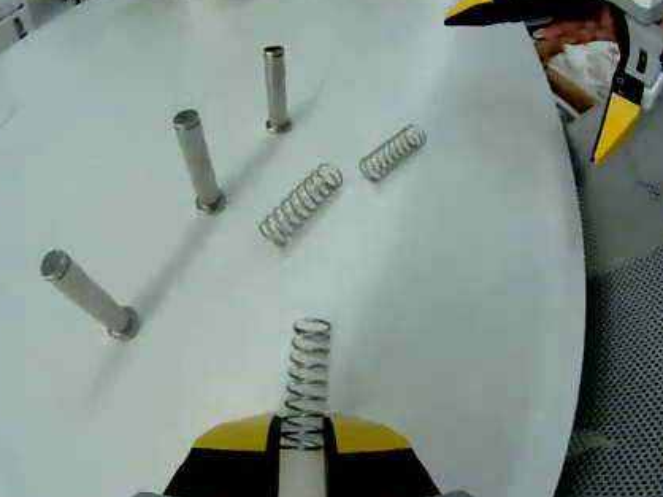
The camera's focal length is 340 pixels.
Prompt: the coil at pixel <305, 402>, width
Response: 1.6 cm.

